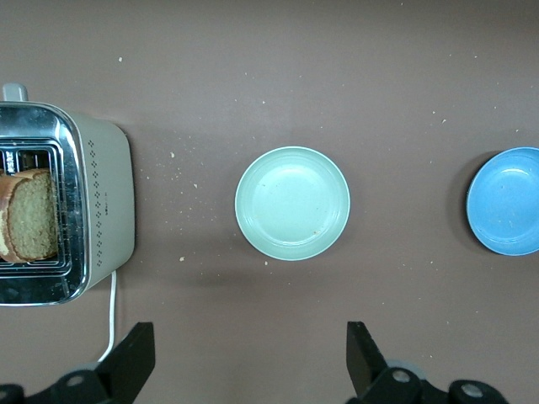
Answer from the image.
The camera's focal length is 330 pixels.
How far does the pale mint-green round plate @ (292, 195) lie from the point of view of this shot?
57.9 centimetres
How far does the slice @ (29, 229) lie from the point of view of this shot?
37.0 centimetres
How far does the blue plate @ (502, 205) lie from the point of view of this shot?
59.6 centimetres
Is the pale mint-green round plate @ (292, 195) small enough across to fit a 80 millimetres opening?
No
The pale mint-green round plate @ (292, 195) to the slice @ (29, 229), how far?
38.0 centimetres
